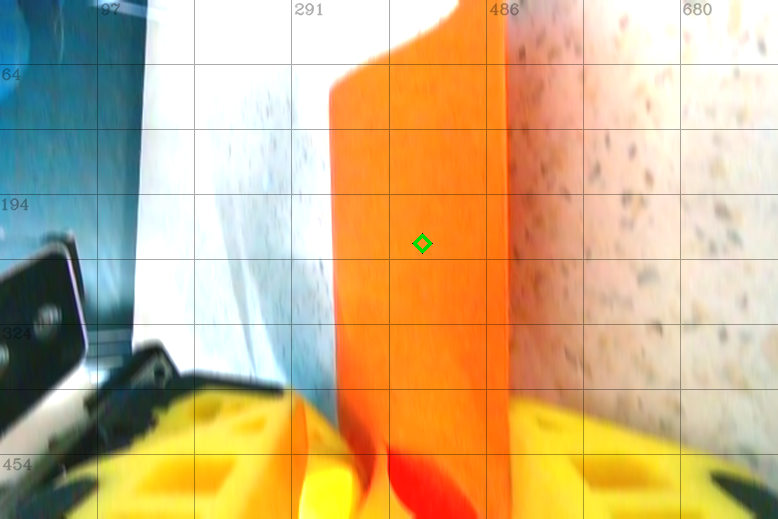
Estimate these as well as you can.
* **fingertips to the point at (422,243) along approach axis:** 4.3cm.
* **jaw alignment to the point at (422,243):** 0.6cm right, 1.5cm up.
